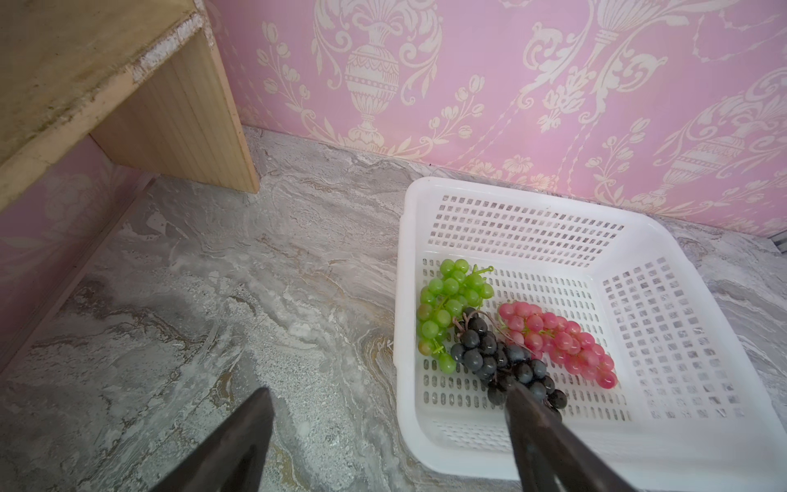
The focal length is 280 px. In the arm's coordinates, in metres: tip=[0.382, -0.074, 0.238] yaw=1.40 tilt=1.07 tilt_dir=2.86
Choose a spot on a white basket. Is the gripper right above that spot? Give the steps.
White basket: pixel (684, 427)
Going straight down, the gripper lands at: (347, 425)
Offset right in the image ≈ 0.353 m
Offset up in the image ≈ -0.004 m
Image right, in the arm's axes = (cos(yaw), sin(yaw)) = (cos(1.40), sin(1.40)) = (0.170, 0.985)
Image up, in the arm's axes = (-sin(yaw), cos(yaw)) = (-0.985, 0.170)
Move = offset right · image right + offset up · image up = 0.353 · (0.170, 0.985) + (-0.004) · (-0.985, 0.170) = (0.064, 0.347) m
Goal = tip + move = (0.382, -0.074) + (0.064, 0.347) = (0.446, 0.273) m
Distance to move = √(0.064² + 0.347²) = 0.353 m
Lined up (within 0.02 m)? 0.353 ≥ 0.02, so no
